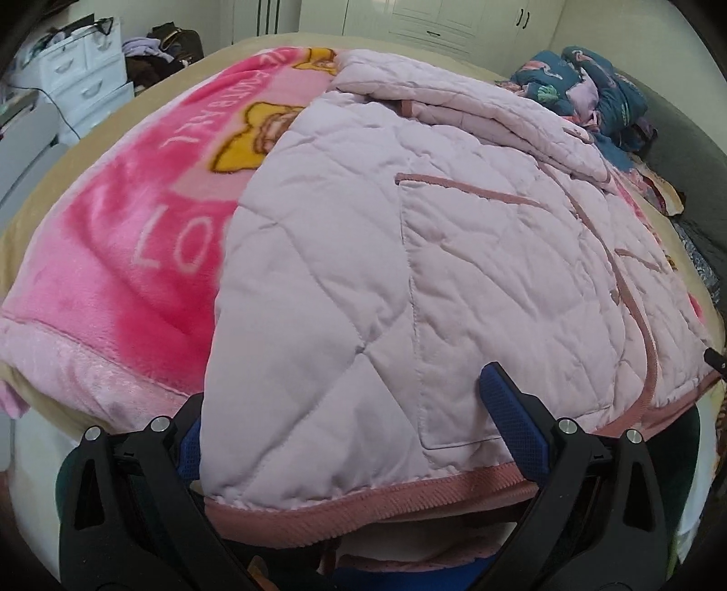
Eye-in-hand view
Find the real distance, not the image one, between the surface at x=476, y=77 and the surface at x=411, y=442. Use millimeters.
1368 mm
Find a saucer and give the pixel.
This photo doesn't show any saucer.
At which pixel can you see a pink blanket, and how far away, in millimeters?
x=136, y=254, 132 mm
